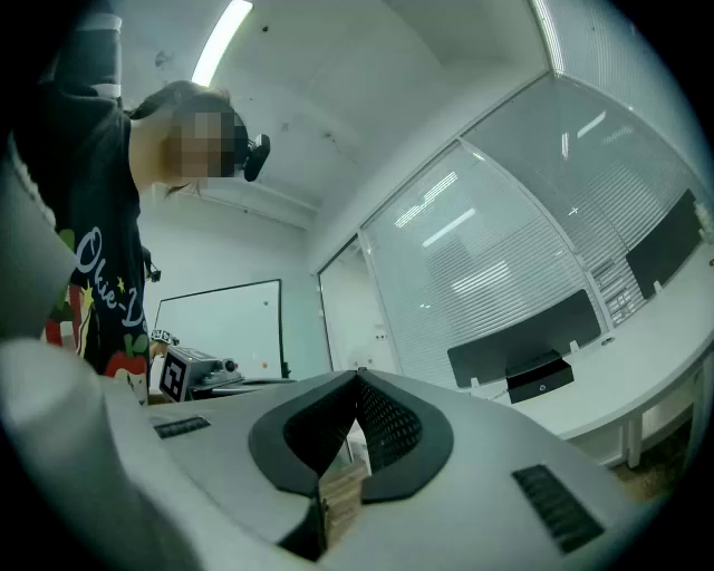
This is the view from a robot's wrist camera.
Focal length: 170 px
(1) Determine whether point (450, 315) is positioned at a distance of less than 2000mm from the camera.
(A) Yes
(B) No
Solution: A
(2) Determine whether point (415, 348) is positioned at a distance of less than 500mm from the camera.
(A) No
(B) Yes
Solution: A
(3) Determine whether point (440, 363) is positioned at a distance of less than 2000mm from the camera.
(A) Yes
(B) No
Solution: A
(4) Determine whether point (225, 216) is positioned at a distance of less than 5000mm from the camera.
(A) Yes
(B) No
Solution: A
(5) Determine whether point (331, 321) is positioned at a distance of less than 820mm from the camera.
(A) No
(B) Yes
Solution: A
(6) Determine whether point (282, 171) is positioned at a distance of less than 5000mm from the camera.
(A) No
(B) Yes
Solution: B
